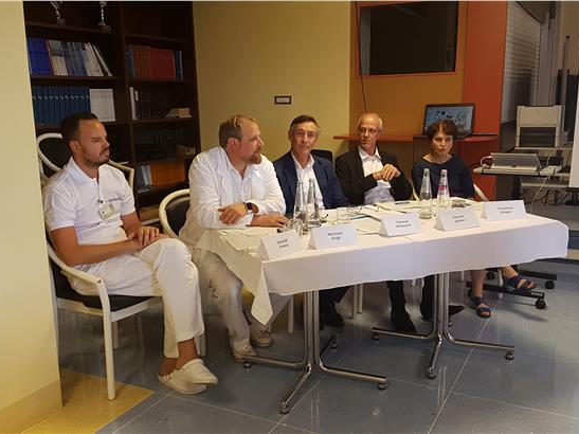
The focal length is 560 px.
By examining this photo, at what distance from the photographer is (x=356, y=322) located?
323 cm

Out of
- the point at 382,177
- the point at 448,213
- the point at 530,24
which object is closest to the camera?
the point at 448,213

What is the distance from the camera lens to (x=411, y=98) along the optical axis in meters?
4.90

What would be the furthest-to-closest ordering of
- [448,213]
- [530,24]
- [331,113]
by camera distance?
[530,24], [331,113], [448,213]

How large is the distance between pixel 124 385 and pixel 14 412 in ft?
1.60

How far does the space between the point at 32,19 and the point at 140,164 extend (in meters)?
1.43

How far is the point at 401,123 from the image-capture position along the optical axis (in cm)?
498

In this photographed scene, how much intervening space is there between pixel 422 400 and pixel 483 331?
86 centimetres

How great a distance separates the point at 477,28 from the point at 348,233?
310 centimetres

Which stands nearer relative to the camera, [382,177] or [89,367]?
[89,367]

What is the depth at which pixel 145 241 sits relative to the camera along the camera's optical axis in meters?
2.59

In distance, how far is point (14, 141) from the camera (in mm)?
2085

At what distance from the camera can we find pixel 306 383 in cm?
253

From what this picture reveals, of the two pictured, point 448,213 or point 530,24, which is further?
point 530,24

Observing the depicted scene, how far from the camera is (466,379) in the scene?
2.53 m

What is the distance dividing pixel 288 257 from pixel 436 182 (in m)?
1.62

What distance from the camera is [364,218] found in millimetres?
2650

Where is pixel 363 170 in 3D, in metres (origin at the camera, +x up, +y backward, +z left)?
(0.29, -3.54, -0.47)

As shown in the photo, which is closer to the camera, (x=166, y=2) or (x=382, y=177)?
(x=382, y=177)

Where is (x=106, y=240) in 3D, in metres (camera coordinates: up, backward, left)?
(-0.11, -2.66, 0.85)

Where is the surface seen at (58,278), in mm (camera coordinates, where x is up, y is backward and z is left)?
(-278, -2569, 1034)

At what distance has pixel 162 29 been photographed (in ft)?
18.8

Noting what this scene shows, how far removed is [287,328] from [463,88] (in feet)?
8.84
